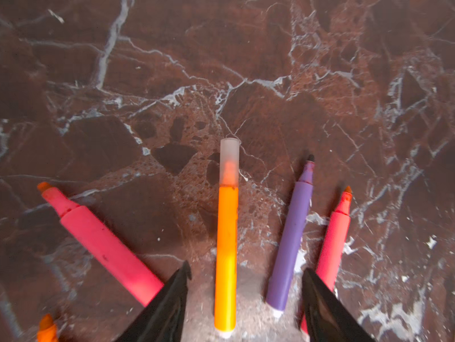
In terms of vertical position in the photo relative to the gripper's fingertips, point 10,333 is further down.
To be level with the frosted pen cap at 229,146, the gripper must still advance 8.0 centimetres.
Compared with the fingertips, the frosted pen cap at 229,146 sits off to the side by 1.0 centimetres left.
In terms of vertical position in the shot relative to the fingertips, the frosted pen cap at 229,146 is further up.
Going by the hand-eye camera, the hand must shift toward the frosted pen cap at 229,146 up.
